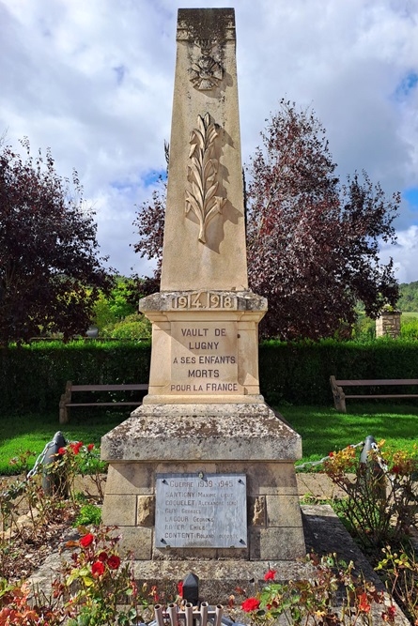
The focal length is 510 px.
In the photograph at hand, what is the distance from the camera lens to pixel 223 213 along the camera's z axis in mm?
4246

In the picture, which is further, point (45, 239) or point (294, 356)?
point (294, 356)

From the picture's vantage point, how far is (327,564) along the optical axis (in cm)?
303

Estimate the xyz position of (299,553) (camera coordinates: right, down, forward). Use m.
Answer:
(0.61, 1.63, 3.48)

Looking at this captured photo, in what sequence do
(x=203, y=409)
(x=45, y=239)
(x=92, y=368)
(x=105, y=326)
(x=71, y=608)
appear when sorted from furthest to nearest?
(x=105, y=326) > (x=92, y=368) > (x=45, y=239) > (x=203, y=409) > (x=71, y=608)

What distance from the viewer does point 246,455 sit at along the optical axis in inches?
139

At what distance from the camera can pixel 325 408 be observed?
40.1ft

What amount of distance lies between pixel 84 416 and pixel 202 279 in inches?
320

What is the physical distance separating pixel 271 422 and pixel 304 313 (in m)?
6.52

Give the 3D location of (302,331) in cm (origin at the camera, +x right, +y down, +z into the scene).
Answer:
(193, 39, 1055)

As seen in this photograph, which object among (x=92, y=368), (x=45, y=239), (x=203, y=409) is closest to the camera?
(x=203, y=409)

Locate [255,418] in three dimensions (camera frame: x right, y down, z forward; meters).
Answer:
(0.34, 0.77, 3.75)

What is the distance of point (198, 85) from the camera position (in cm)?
434

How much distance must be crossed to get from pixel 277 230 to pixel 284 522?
25.8ft

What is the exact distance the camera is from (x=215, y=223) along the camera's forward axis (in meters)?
4.24

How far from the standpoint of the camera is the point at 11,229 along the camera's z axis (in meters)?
9.65

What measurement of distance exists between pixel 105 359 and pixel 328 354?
5.58 m

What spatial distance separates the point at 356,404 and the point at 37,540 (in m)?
9.86

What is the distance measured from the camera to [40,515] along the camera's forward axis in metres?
4.60

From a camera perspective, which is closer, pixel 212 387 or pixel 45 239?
pixel 212 387

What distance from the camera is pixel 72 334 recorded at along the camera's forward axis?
10523 millimetres

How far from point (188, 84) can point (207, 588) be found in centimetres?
385
